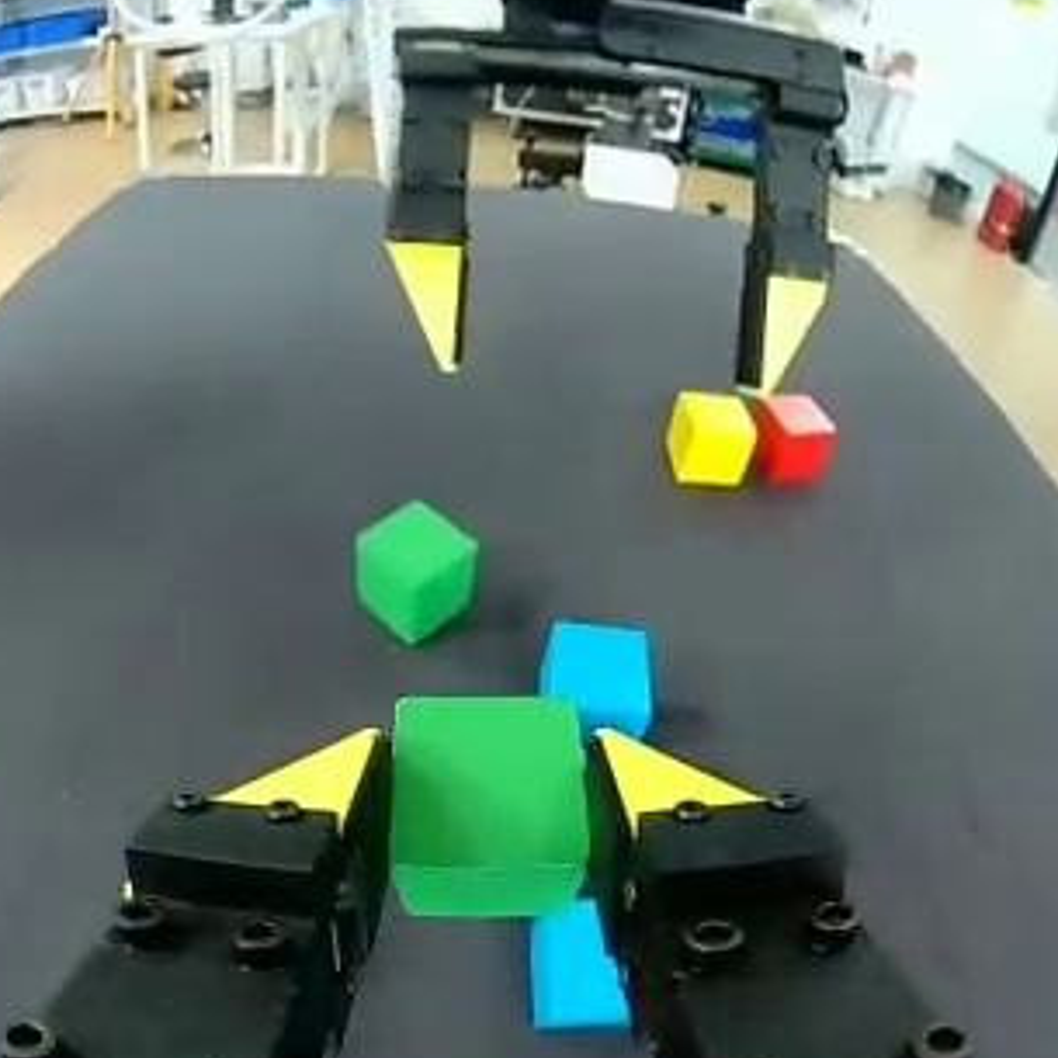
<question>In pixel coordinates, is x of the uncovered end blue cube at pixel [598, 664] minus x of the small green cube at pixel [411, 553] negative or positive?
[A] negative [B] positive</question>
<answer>B</answer>
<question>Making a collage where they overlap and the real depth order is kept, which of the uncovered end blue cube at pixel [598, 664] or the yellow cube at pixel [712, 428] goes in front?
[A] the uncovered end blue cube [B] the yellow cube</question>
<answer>A</answer>
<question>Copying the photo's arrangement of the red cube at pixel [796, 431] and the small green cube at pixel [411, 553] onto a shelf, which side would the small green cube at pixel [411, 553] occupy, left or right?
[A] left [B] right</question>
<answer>A</answer>
